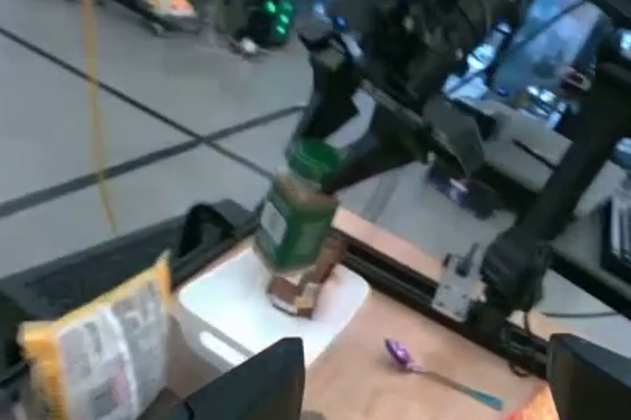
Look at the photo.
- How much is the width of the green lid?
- 3.8 centimeters
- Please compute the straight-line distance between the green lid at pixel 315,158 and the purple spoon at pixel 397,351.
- 32.4 centimeters
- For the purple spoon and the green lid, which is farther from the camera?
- the purple spoon
